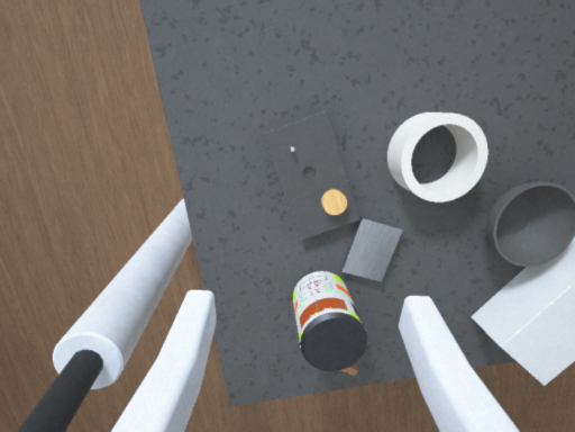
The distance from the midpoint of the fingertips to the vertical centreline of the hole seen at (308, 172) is 3.8 cm.
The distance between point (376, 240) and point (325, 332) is 14.1 cm.
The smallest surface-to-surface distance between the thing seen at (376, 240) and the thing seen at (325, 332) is 1.0 cm.
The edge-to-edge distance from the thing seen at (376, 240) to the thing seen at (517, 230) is 10.1 cm.
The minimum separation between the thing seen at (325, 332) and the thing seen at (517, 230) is 18.4 cm.
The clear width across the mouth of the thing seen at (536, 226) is 9.9 cm.
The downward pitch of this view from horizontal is 73 degrees.
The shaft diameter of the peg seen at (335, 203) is 2.8 cm.
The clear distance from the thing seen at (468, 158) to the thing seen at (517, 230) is 4.6 cm.
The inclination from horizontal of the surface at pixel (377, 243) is 0 degrees.
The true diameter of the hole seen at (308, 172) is 1.5 cm.
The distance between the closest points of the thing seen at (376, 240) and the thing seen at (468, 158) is 4.8 cm.
